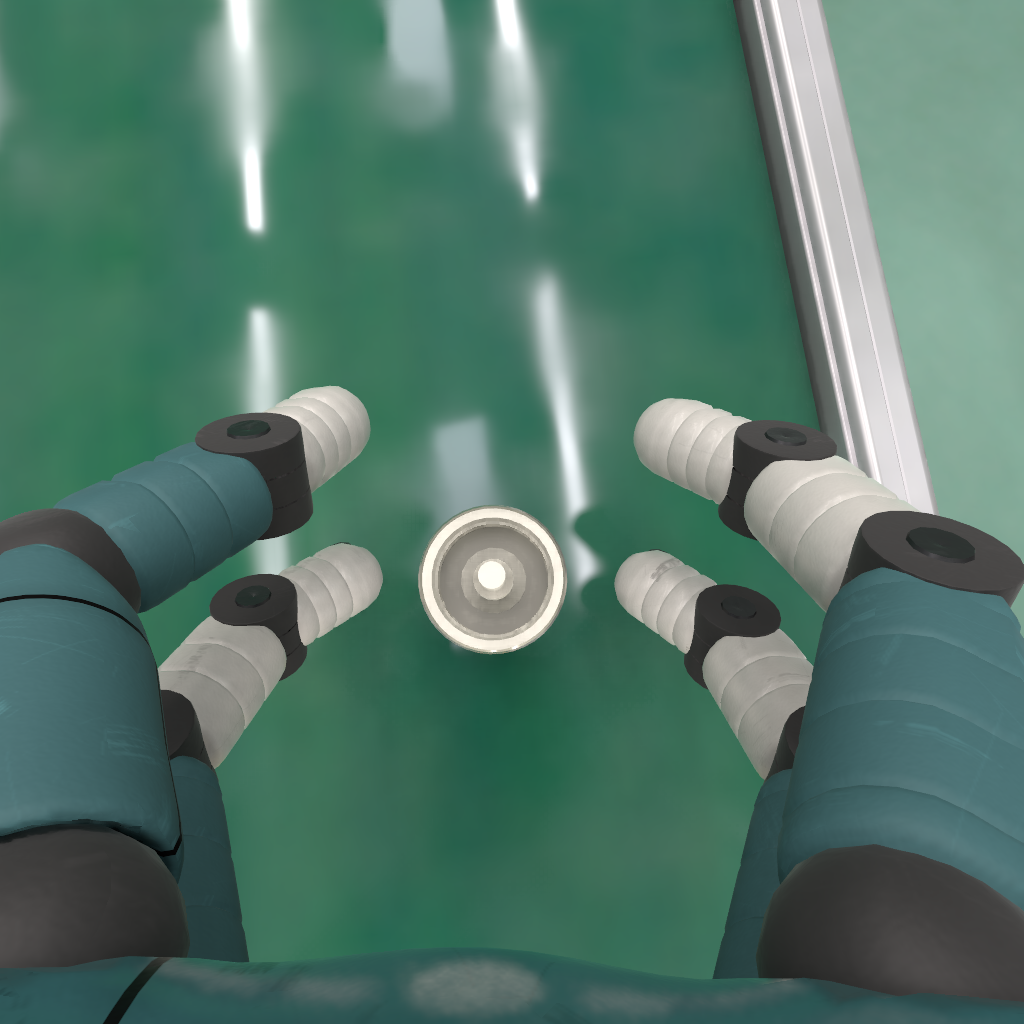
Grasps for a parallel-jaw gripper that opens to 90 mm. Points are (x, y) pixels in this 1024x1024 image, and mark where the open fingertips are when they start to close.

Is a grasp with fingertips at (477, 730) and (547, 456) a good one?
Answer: Yes

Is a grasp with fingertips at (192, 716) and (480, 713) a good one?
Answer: No

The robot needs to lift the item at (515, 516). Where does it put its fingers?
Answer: [[397, 623], [590, 545]]

